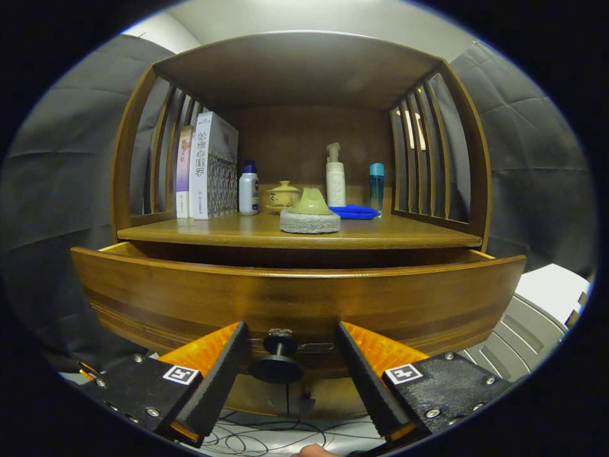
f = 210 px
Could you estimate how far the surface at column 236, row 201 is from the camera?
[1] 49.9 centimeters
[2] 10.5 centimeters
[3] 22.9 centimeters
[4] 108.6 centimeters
1
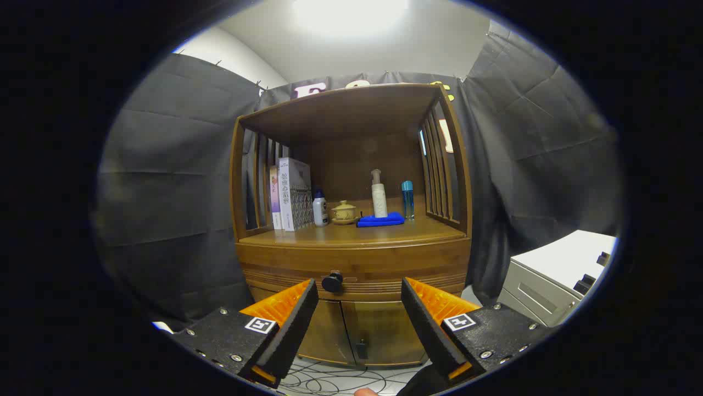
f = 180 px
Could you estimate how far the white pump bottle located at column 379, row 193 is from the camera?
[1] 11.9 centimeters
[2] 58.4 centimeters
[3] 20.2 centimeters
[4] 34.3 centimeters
2
